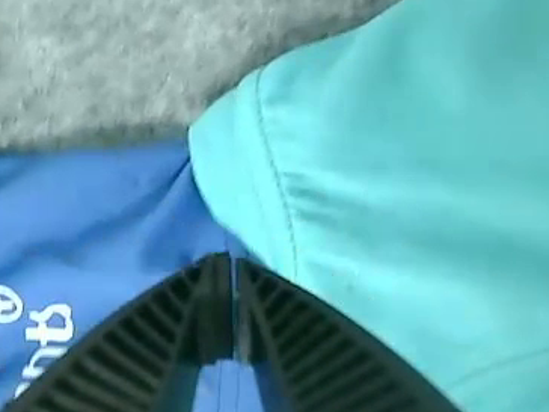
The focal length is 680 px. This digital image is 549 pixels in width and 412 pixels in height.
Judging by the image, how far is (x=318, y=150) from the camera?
19.7 cm

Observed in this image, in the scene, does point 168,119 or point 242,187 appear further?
point 168,119

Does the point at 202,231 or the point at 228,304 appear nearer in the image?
the point at 228,304

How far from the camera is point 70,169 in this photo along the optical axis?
0.678ft

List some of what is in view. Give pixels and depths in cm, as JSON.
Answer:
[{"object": "blue shirt", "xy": [47, 246], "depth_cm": 21.8}]

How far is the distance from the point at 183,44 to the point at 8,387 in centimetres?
12.6

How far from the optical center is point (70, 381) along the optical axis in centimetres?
9.6

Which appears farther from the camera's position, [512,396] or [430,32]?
[512,396]

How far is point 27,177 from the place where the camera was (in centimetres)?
20.8

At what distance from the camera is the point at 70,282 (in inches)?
8.60

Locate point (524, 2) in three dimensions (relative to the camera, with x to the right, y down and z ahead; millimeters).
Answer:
(74, -60, 200)

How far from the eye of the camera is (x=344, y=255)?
209 millimetres

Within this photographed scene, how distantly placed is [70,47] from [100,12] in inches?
0.58

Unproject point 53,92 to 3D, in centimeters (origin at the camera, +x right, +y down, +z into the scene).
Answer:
(-7.0, -3.6, 21.5)

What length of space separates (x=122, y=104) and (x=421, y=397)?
15.1cm

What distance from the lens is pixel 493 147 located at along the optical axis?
211 mm

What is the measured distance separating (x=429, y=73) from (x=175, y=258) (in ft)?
0.315

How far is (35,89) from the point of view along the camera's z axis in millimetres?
215
